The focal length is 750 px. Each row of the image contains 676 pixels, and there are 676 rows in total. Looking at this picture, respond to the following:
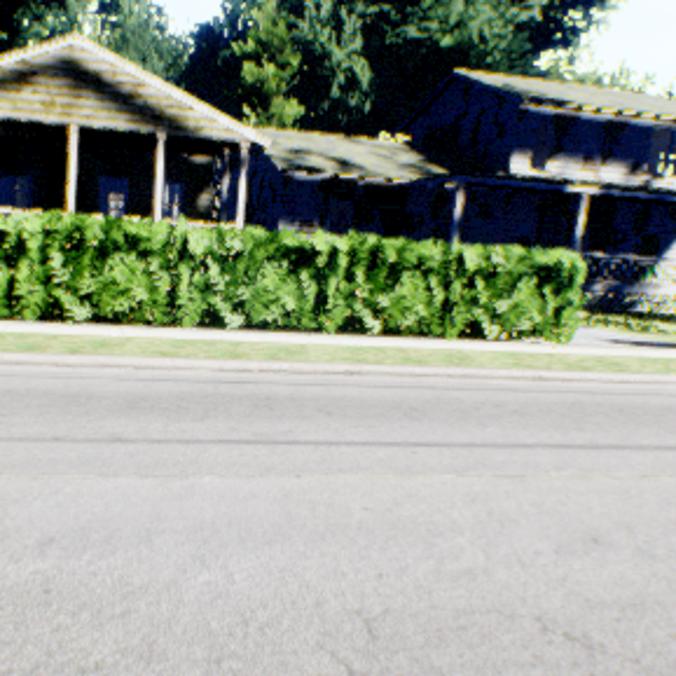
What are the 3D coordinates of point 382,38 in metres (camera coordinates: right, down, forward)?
(2.43, -19.59, 52.92)

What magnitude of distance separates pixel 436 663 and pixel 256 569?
103cm

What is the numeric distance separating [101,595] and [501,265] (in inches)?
492

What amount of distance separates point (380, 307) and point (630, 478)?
8079 millimetres

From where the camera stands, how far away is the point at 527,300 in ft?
49.0

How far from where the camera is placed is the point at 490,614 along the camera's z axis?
11.4 feet

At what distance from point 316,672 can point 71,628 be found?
3.29 ft

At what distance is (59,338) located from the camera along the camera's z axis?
33.4 feet

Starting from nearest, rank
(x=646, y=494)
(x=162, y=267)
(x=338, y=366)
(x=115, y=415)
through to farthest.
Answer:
1. (x=646, y=494)
2. (x=115, y=415)
3. (x=338, y=366)
4. (x=162, y=267)

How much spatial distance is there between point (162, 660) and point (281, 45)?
153 ft

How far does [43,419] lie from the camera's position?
606 cm

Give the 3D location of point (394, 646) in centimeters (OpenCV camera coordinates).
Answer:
(22, 128, 305)

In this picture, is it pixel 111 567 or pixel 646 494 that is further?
pixel 646 494

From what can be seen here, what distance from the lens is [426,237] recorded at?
3349cm

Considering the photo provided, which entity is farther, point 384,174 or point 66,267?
point 384,174

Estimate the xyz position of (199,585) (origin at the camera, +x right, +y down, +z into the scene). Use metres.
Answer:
(-0.65, 1.16, 3.35)

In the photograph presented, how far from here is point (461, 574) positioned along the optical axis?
12.8 feet

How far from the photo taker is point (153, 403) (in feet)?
23.4

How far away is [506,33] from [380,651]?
4708 centimetres

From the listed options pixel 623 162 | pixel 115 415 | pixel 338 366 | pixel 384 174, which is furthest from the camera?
pixel 623 162

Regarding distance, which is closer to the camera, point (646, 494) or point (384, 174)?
point (646, 494)

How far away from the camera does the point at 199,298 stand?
12.7 meters

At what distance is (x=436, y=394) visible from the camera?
9204 mm
